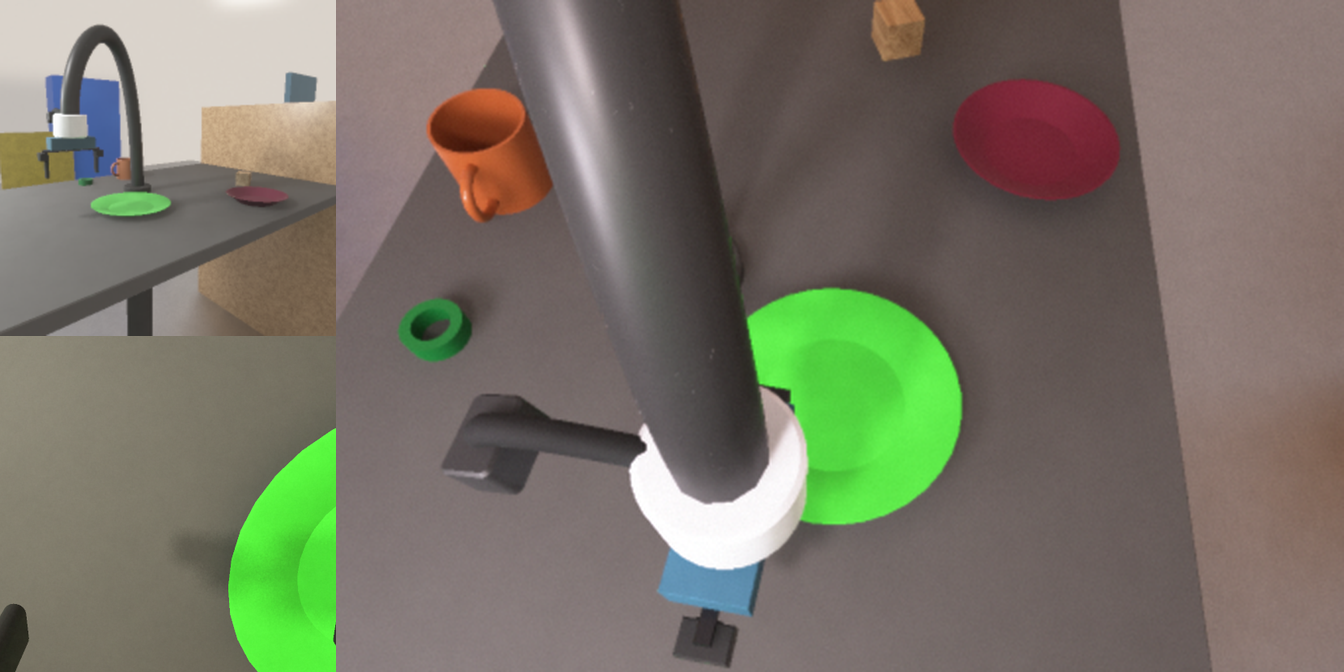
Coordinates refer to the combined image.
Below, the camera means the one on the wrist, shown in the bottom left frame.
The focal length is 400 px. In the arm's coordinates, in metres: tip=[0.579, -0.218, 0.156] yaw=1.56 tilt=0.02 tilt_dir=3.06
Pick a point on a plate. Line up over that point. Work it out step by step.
Plate: at (326, 551)
Where the gripper would land: (169, 521)
Gap right in the picture: about 0.094 m
Gap up in the picture: about -0.019 m
Picture right, in the arm's axes = (cos(yaw), sin(yaw)) = (cos(1.56), sin(1.56)) = (0.011, 1.000)
Picture up, in the arm's axes = (-sin(yaw), cos(yaw)) = (-1.000, 0.011)
Move = gap right * picture right + gap up * picture up = 0.094 * (0.011, 1.000) + (-0.019) * (-1.000, 0.011) = (0.020, 0.094) m
Target = tip + move = (0.579, -0.218) + (0.020, 0.094) = (0.599, -0.124) m
Distance to move = sqrt(0.020^2 + 0.094^2) = 0.096 m
Lined up before moving (within 0.02 m)? 0.096 >= 0.02, so no
